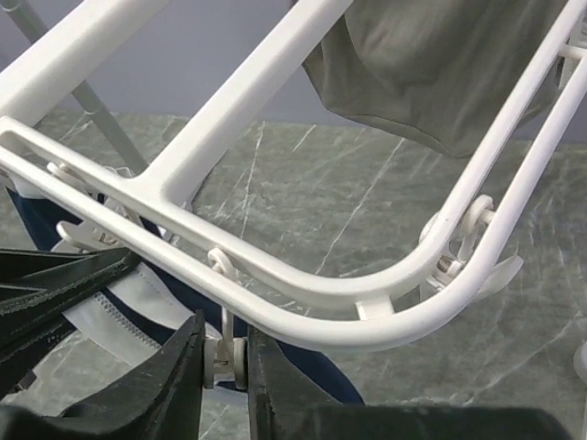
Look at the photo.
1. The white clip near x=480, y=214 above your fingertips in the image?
Yes.
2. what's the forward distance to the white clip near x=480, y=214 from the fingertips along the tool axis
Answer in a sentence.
Counting only the direction the gripper points, the white clip near x=480, y=214 is ahead of the jaw tips by 0.019 metres.
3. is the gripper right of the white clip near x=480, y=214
No.
